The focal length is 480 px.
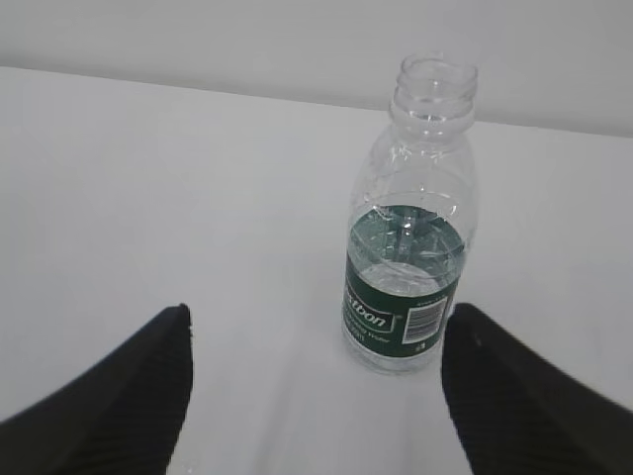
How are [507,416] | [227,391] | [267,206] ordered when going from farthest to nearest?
[267,206]
[227,391]
[507,416]

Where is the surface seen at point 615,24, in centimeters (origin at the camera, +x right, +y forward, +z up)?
(25.0, 41.2, 16.5)

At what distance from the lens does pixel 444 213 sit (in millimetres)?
203

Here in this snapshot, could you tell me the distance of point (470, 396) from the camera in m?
0.099

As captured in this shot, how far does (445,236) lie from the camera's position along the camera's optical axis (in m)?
0.208

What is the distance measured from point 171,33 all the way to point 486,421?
20.06 inches

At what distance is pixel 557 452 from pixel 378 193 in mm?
143

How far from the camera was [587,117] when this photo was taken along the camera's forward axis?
47.6cm

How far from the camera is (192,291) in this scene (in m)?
0.324

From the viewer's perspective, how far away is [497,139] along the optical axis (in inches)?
17.69

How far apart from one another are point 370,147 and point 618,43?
0.230m

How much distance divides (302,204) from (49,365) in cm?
20.1

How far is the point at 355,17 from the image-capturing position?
45.5 cm

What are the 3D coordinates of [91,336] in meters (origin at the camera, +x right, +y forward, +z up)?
(-0.139, 0.299, -0.072)

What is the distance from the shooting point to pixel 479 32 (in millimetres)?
442

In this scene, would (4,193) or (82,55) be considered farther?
(82,55)

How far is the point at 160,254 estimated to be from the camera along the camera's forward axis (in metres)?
0.348

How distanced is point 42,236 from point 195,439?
20.6 cm

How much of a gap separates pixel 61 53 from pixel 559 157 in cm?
53.4

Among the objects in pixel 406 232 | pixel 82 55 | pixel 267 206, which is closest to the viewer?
pixel 406 232

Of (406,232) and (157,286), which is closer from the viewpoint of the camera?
(406,232)

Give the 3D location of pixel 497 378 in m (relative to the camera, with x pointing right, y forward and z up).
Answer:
(0.032, 0.088, -0.029)

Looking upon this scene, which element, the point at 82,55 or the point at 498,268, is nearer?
the point at 498,268
